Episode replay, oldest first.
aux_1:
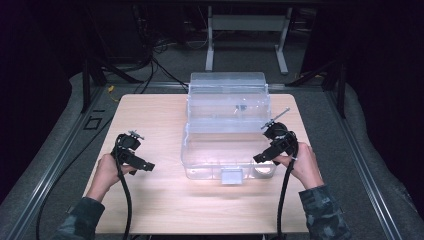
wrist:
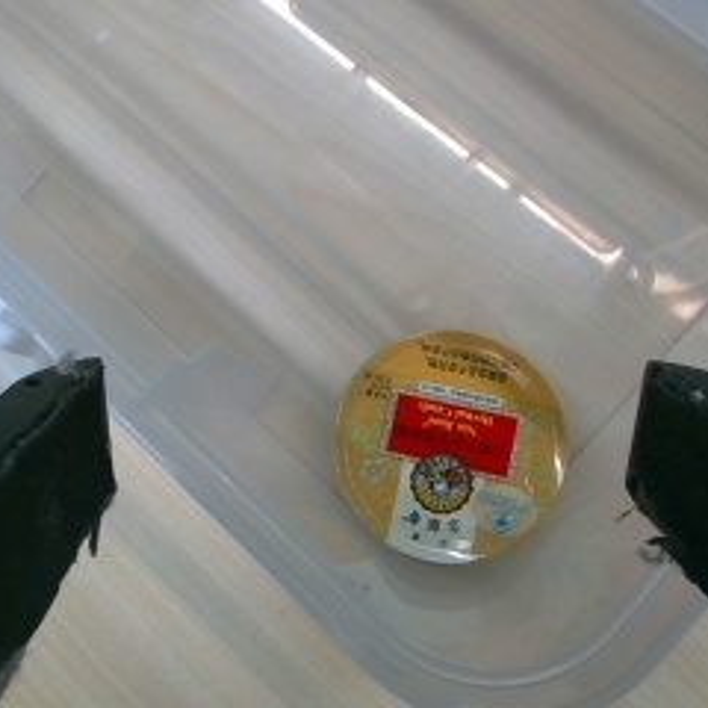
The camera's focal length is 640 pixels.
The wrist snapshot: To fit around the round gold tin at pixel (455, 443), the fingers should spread 7 centimeters.
